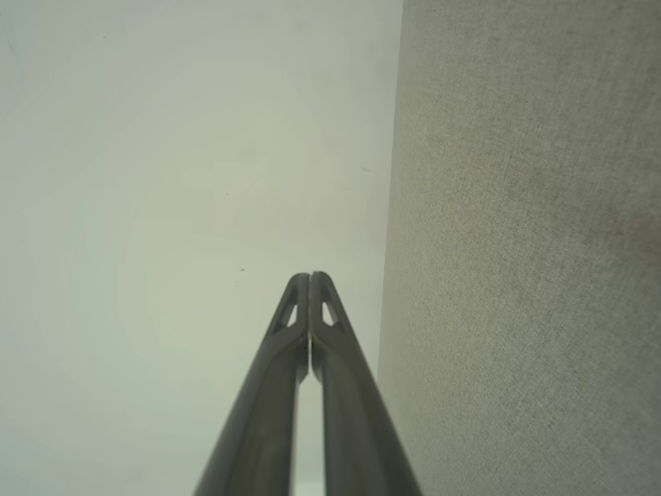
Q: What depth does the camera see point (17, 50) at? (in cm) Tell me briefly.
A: I'd estimate 33.9 centimetres.
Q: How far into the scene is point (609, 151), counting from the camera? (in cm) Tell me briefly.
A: I'd estimate 13.3 centimetres.
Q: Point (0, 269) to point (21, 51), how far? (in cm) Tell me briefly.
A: Just about 25.5 centimetres.
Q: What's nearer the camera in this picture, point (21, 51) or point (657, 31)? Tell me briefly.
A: It looks like point (657, 31) is nearer.
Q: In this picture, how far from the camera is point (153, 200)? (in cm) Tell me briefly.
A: Close to 39.6 centimetres.
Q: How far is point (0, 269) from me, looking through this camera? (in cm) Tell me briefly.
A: Roughly 40.0 centimetres.
